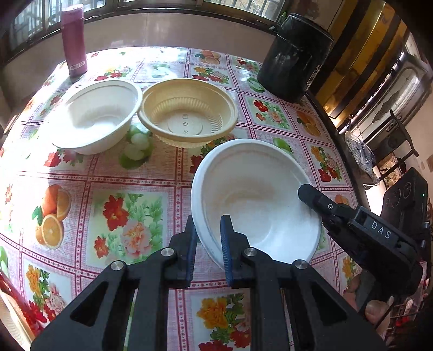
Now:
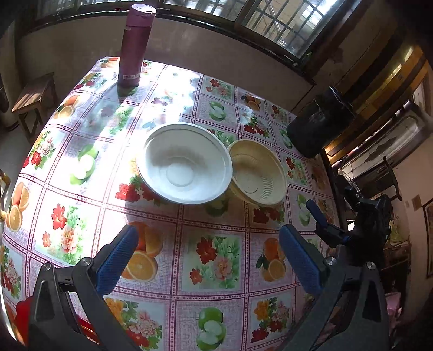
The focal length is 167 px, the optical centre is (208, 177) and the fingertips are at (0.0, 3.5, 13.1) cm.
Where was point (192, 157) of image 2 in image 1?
[114, 111]
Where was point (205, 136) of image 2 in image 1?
[121, 85]
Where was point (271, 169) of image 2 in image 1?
[217, 104]
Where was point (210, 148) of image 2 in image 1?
[126, 94]
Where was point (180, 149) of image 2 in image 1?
[103, 108]
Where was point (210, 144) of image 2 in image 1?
[126, 90]
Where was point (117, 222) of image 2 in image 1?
[40, 188]
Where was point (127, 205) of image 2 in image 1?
[50, 170]
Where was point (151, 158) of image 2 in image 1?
[74, 122]
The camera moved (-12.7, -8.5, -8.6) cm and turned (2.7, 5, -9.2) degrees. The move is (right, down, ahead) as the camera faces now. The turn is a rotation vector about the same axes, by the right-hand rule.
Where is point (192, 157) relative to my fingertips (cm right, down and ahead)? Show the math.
In image 1: (114, 111)
Lens distortion: too large to triangulate
Depth ≈ 31.0 cm
Right of the camera = (x - centre x) * depth / focal length = (192 - 208) * 31.0 / 167 = -3.0 cm
Down from the camera = (y - centre y) * depth / focal length = (157 - 177) * 31.0 / 167 = -3.7 cm
From the fingertips = (right, down, depth) - fingertips = (-3.0, -3.7, 31.0) - (0.0, 3.5, 13.1) = (-3.0, -7.2, 17.9) cm
Between the fingers? no
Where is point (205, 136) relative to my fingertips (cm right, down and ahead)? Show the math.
In image 1: (121, 85)
Lens distortion: too large to triangulate
Depth ≈ 29.3 cm
Right of the camera ≈ -0.4 cm
Down from the camera ≈ -7.3 cm
From the fingertips = (right, down, depth) - fingertips = (-0.4, -7.3, 29.3) - (0.0, 3.5, 13.1) = (-0.4, -10.8, 16.2) cm
Between the fingers? no
